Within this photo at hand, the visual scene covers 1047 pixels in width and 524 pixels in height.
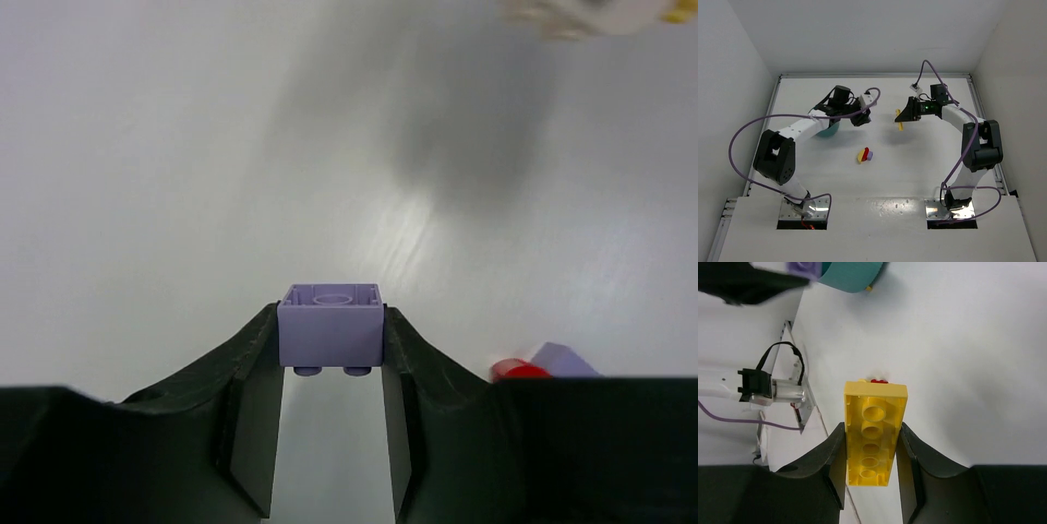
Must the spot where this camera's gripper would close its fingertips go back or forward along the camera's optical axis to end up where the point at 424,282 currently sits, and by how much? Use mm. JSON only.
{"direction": "forward", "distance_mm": 133}

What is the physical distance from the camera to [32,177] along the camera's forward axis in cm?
31.1

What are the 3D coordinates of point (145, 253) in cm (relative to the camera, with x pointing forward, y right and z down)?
(29.9, -14.6, -0.6)

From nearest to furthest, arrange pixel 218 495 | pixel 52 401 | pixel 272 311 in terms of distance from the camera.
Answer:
pixel 52 401
pixel 218 495
pixel 272 311

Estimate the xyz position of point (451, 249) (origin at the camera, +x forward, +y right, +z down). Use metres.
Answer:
(0.283, 0.065, -0.008)

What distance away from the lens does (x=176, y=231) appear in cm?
29.8

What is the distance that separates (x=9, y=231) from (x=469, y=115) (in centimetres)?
33.9

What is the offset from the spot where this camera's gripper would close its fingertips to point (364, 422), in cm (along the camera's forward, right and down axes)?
(12.8, 1.4, 8.6)

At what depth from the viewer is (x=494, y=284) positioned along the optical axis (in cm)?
27.9

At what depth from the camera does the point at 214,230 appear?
0.30 m

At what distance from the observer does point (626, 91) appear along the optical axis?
28.3 cm

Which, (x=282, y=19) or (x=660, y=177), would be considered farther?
(x=282, y=19)

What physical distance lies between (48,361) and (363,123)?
27.6cm

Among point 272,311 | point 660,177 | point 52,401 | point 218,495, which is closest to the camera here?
point 52,401

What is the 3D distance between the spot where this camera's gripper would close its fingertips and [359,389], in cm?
14.6

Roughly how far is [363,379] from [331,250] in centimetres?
8.8

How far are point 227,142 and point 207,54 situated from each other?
69 millimetres

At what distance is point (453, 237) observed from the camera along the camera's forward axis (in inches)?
11.16

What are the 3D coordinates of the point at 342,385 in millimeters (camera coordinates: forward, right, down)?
(280, -7, 81)

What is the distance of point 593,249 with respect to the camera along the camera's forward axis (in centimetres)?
27.6

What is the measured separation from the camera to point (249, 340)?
0.11 meters

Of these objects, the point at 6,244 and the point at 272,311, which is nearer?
the point at 272,311

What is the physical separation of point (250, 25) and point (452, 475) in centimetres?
33.5

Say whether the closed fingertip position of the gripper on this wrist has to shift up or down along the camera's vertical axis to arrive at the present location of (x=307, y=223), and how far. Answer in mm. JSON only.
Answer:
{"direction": "up", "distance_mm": 44}

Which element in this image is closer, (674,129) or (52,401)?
(52,401)

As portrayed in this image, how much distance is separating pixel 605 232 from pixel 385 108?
16.7 cm

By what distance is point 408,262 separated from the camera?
28.4 centimetres
